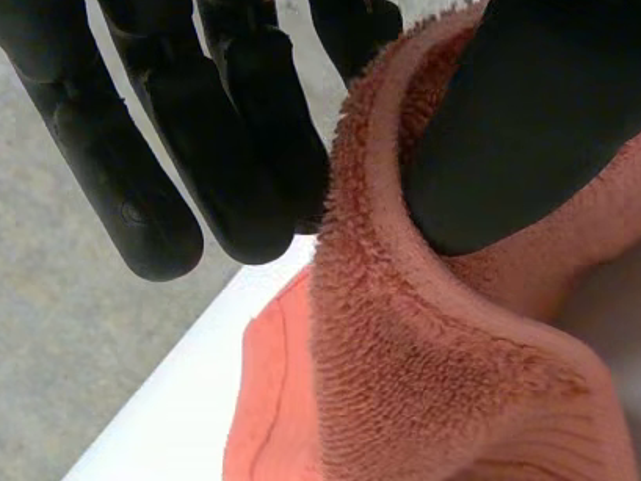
Query: How far is pixel [118, 459] from where the picture was taken (metres)? Round it.
Result: I'd say 0.55 metres.
Query: How far is pixel [80, 223] from where the picture was taken (metres)? Round it.
Result: I'd say 0.64 metres.
Query: How far is pixel [57, 292] from where the picture was taken (metres)? Round it.
Result: I'd say 0.64 metres.
Query: How far is pixel [171, 307] from where the picture was taken (metres)? Round it.
Result: I'd say 0.67 metres.
